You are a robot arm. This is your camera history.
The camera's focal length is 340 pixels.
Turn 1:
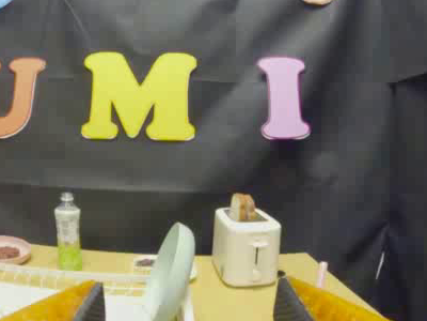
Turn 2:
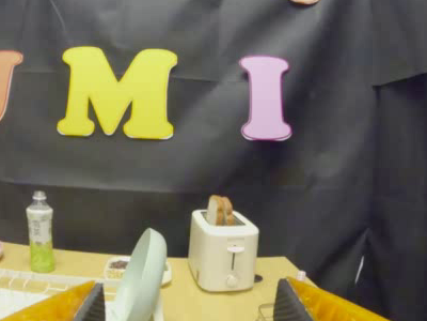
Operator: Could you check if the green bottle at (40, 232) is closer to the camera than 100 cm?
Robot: Yes
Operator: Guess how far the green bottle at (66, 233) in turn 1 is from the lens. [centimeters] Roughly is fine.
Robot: 76
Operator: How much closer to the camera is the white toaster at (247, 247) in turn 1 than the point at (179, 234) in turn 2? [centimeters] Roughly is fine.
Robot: 29
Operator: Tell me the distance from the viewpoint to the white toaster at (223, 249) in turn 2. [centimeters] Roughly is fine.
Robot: 72
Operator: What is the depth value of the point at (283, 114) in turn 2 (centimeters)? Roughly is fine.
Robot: 109
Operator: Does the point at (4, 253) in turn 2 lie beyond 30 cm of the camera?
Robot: Yes
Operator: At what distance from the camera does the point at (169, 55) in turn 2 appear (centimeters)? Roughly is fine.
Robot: 102
